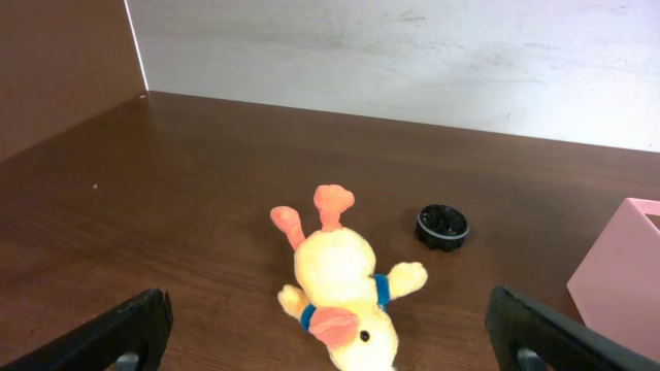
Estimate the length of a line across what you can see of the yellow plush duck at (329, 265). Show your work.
Physical span ≈ 14.4 cm
Endpoints: (273, 208), (395, 332)
Span in the image = √((395 - 273)² + (332 - 208)²) = 174 px
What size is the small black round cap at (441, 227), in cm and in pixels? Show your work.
Physical span ≈ 5.1 cm
Endpoints: (417, 224), (468, 231)
Span in the image = √((468 - 417)² + (231 - 224)²) = 51 px
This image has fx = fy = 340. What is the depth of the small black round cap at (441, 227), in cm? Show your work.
Distance = focal length · physical span / span in the image = 340 · 5.1 / 51 = 34.0 cm
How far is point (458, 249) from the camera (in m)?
0.348
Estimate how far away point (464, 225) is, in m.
0.349
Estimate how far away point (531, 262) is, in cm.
33.6
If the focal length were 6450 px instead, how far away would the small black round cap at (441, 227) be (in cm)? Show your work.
Distance = focal length · physical span / span in the image = 6450 · 5.1 / 51 = 645.0 cm
